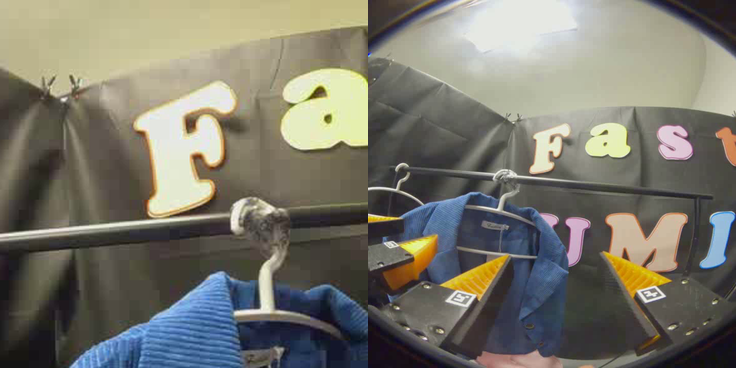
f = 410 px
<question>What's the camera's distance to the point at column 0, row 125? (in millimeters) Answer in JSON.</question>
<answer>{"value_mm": 927}</answer>
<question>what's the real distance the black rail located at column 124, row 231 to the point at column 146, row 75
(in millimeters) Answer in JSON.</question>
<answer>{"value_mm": 964}</answer>
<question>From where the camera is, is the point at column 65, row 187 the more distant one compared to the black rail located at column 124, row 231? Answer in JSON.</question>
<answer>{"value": true}</answer>
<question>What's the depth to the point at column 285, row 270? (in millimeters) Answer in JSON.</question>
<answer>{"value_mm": 726}</answer>
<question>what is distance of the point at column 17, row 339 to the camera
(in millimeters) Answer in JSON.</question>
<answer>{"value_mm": 728}</answer>
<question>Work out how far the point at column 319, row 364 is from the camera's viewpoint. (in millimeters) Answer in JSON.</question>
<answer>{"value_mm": 272}</answer>
